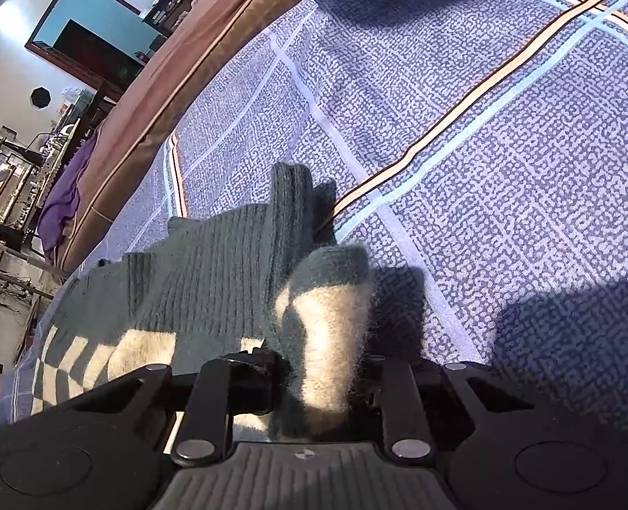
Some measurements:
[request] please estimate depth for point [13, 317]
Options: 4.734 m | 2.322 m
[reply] 2.322 m
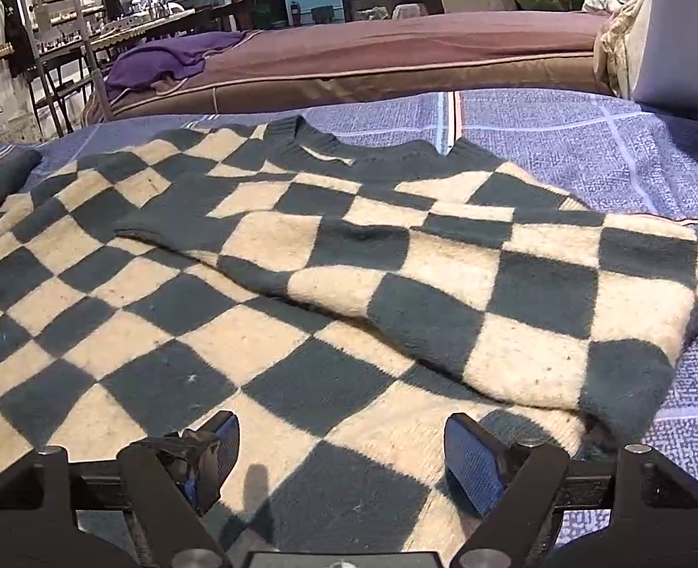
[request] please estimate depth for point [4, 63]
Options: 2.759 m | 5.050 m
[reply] 2.759 m
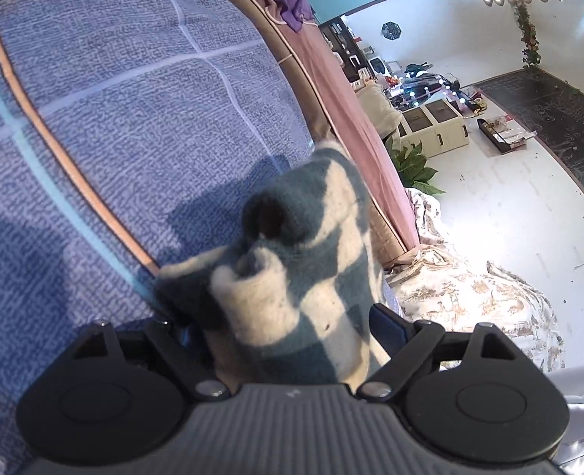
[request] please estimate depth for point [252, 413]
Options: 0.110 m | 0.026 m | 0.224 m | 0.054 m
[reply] 0.054 m
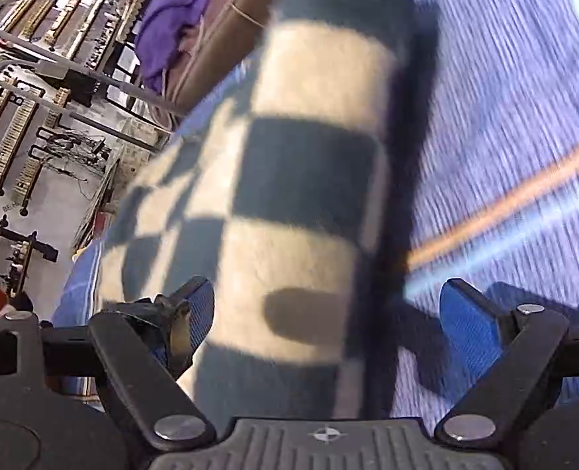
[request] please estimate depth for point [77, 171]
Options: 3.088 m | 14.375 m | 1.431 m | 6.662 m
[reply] 3.088 m
